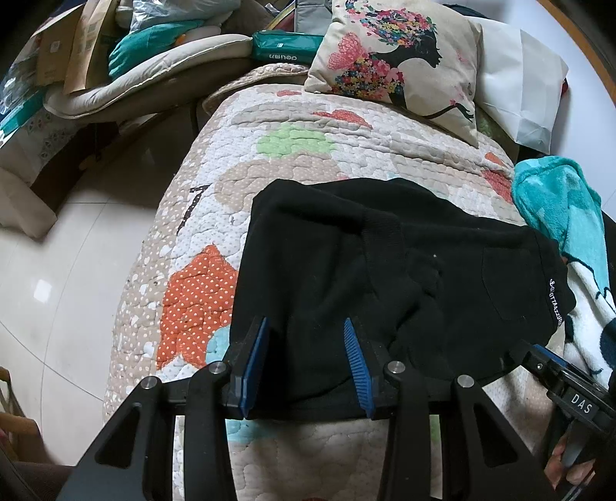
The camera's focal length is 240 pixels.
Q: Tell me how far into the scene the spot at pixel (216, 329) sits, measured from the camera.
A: 148 mm
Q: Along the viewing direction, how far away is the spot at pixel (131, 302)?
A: 171 mm
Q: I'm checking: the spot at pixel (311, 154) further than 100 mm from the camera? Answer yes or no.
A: yes
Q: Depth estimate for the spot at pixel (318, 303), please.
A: 145 mm
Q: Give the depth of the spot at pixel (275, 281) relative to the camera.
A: 144 mm
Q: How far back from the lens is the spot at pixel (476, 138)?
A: 355 mm
